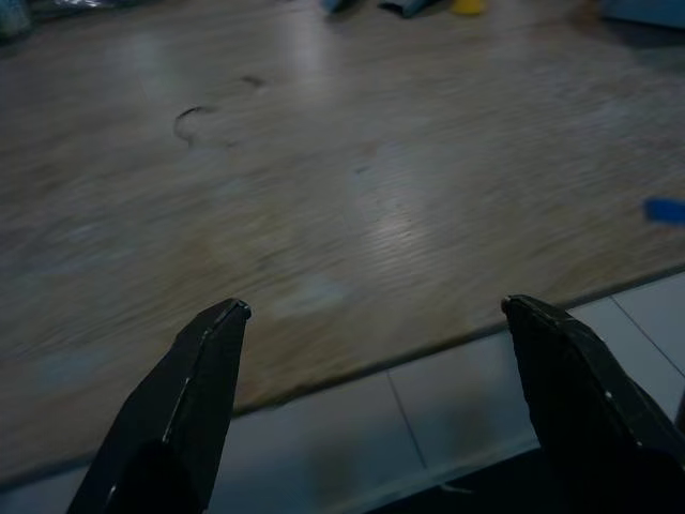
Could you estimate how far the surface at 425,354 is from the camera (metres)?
Around 0.149 m.
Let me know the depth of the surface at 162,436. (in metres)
Depth: 0.063 m.
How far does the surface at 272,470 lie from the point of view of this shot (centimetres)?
Depth: 13.1 cm.
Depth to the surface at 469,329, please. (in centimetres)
Around 15.4 cm.
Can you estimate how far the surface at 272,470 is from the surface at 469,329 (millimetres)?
Just about 79 mm.
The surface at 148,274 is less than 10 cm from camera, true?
no
